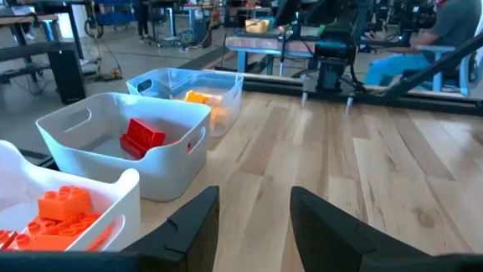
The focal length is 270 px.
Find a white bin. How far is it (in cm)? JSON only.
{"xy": [83, 129], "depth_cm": 39.9}
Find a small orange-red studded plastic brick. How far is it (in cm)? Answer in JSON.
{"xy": [64, 203], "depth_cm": 24.8}
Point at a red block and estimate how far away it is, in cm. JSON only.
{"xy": [144, 137], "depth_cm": 38.1}
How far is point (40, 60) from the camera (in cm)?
337.0
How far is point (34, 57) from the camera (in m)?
3.371
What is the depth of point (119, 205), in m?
0.206
